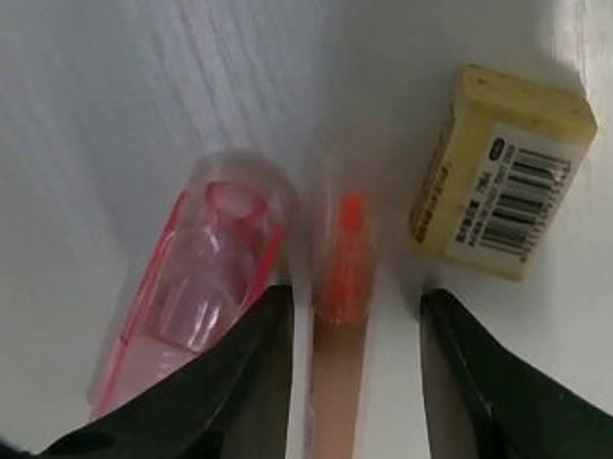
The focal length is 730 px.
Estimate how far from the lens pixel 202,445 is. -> Close to 7.4 cm.
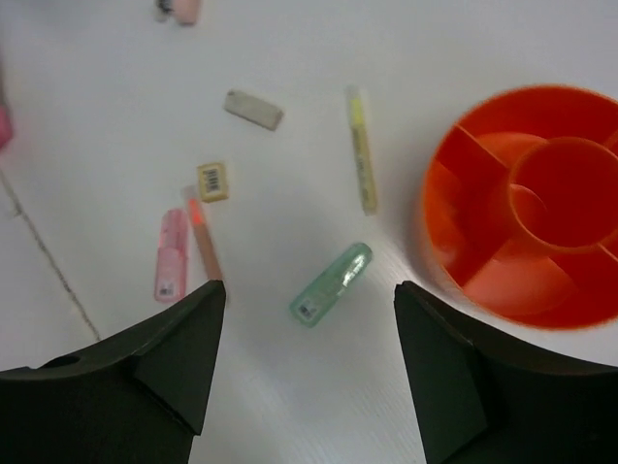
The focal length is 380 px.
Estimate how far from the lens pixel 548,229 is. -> Close to 27.1 cm.
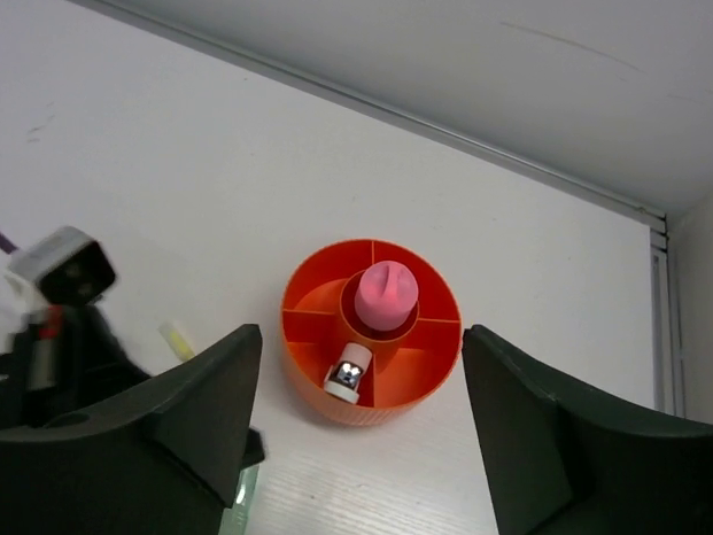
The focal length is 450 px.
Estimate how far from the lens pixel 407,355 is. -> Close to 39.9 cm.
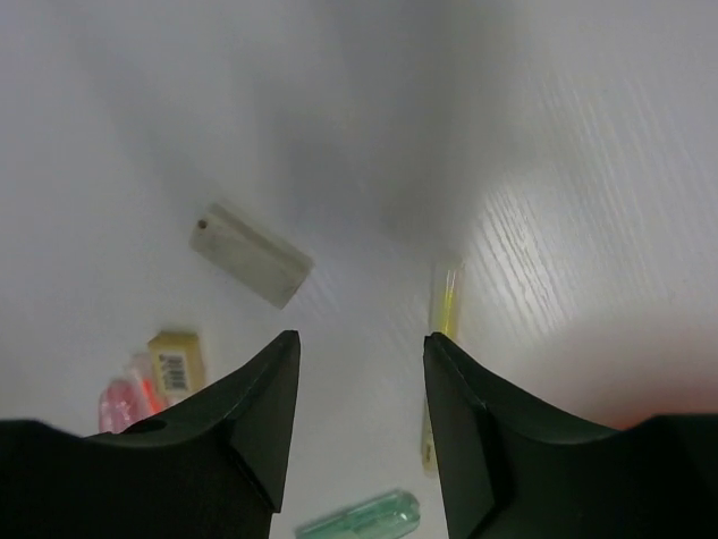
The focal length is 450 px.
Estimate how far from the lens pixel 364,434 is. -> Close to 24.0 cm.
